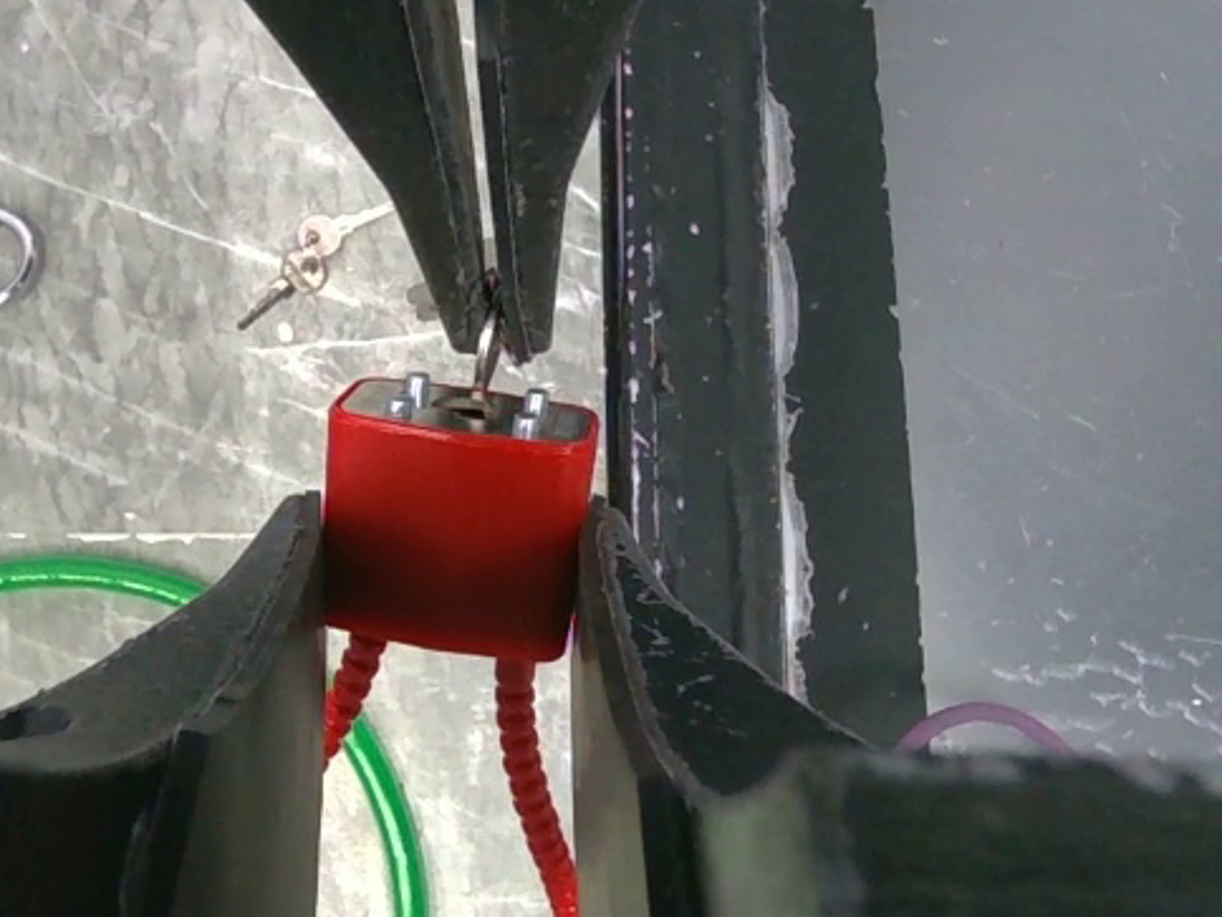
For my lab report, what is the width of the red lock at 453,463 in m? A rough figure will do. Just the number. 0.03
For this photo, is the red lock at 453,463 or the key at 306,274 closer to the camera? red lock
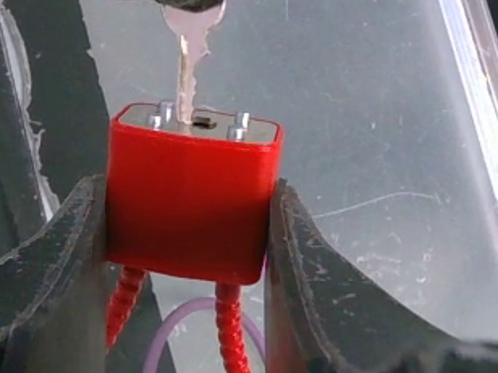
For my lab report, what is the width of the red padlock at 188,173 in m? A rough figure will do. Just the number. 0.03
